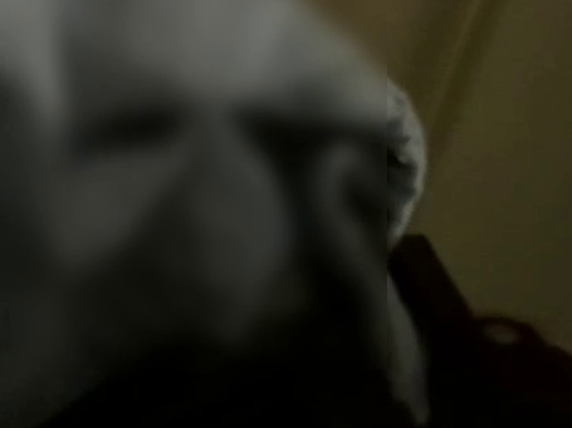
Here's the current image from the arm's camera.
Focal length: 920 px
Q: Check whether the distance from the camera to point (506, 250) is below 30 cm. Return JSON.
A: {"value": false}
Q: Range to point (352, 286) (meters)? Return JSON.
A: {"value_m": 0.145}
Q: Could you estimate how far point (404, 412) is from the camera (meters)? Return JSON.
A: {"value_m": 0.104}
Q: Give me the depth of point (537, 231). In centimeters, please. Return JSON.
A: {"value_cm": 45.9}
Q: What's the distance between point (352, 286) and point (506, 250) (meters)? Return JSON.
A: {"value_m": 0.337}
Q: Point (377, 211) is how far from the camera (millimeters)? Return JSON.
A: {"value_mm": 156}
